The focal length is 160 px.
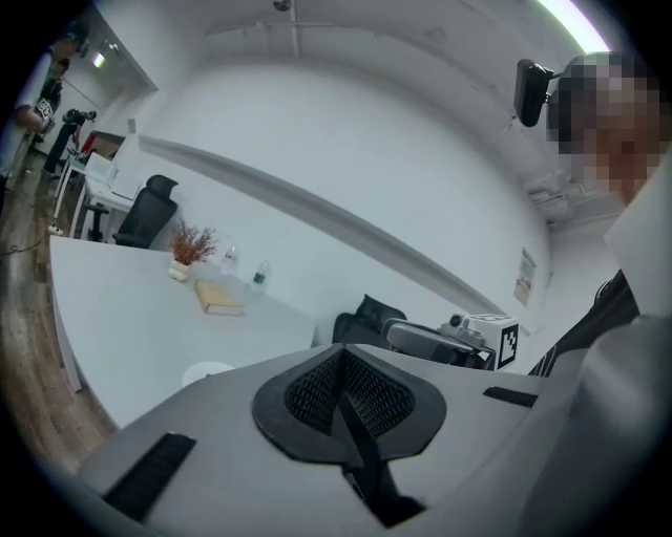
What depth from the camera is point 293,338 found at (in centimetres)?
66.6

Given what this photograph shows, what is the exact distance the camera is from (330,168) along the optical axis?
36.76 inches

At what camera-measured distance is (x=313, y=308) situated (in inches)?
41.70

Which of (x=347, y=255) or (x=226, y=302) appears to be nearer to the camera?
(x=226, y=302)

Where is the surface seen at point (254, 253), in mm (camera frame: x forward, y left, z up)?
(1034, 589, 102)

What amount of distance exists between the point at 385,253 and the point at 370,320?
501 millimetres

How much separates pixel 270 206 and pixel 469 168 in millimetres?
1718

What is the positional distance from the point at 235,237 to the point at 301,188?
0.595 meters

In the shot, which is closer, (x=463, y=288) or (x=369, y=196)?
(x=369, y=196)

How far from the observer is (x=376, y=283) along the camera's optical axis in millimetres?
1102

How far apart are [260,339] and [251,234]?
78.8 centimetres

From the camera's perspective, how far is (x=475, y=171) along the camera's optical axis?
1039mm

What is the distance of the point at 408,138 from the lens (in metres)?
0.984

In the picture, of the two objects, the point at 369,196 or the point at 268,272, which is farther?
the point at 268,272

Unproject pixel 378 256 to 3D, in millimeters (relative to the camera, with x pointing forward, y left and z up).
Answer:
(1109, -283, 81)

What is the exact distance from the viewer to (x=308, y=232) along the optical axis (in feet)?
3.510

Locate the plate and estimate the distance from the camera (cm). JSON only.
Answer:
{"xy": [204, 369], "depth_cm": 26.4}

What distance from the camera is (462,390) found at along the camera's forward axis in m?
0.047
